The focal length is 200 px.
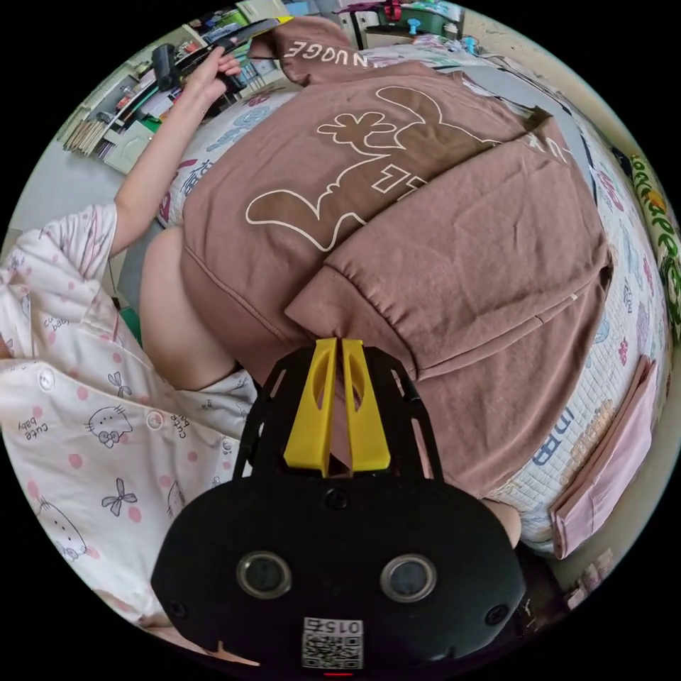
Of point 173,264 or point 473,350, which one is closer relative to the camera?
point 473,350

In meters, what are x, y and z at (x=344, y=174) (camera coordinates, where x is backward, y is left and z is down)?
(-0.187, -0.004, -0.202)

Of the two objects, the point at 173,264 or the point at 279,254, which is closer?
the point at 279,254

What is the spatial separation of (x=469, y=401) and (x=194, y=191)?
0.500 metres

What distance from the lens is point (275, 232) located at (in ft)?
0.652

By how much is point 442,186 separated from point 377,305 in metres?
0.159

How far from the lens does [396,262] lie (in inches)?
6.45

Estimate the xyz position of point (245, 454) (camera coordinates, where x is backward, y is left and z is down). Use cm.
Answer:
(-6.1, 3.5, 3.9)

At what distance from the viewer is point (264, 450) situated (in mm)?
61

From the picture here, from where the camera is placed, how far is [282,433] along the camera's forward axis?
0.067m

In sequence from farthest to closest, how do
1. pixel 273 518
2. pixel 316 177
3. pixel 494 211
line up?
pixel 316 177, pixel 494 211, pixel 273 518

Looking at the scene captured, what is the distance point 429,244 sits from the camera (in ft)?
0.539

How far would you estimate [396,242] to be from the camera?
0.541 ft

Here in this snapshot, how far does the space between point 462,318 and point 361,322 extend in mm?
91

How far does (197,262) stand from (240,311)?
0.114m

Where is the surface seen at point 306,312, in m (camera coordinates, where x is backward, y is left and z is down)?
(-0.174, 0.031, -0.029)

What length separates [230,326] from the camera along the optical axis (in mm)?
214

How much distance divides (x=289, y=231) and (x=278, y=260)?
0.036 metres

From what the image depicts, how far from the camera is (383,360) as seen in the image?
0.327ft

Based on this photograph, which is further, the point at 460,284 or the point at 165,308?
the point at 165,308

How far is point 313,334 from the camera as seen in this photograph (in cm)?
18.3

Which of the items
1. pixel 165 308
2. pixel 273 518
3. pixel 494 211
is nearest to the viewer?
pixel 273 518

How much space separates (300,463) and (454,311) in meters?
0.168
